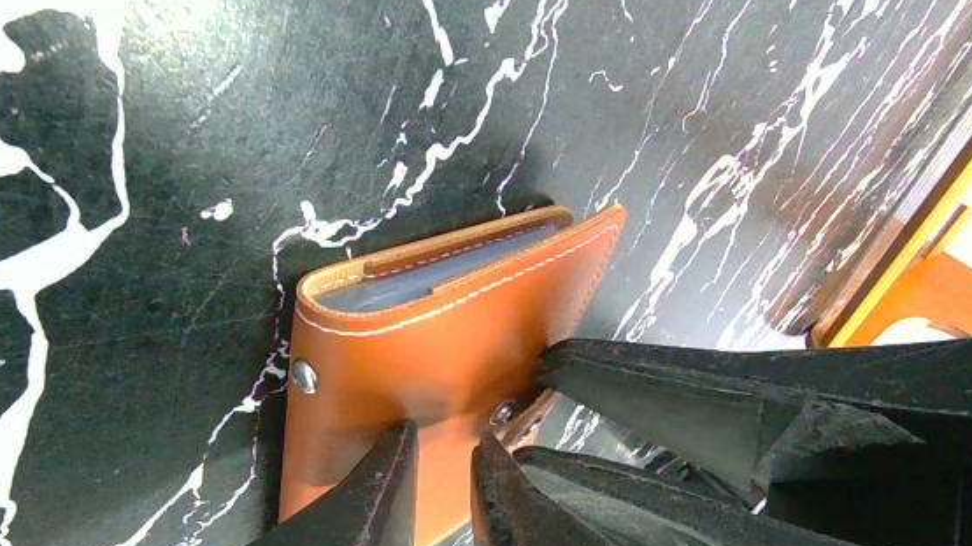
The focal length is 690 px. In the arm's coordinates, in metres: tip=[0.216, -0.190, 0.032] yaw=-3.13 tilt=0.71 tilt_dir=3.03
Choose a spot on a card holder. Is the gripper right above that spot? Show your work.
Card holder: at (432, 329)
Going straight down, the gripper lands at: (432, 429)
Error right in the picture ≈ 0.000 m
Error up in the picture ≈ 0.036 m
Picture right, in the arm's axes = (cos(yaw), sin(yaw)) = (cos(-3.13), sin(-3.13)) = (-1.000, -0.012)
Picture up, in the arm's axes = (-sin(yaw), cos(yaw)) = (0.012, -1.000)
Move = error right × picture right + error up × picture up = 0.000 × (-1.000, -0.012) + 0.036 × (0.012, -1.000) = (0.000, -0.036) m
New position = tip + move = (0.216, -0.190) + (0.000, -0.036) = (0.216, -0.226) m
Distance to move = √(0.000² + (-0.036)²) = 0.036 m
Lined up (within 0.02 m)? 0.036 ≥ 0.02, so no
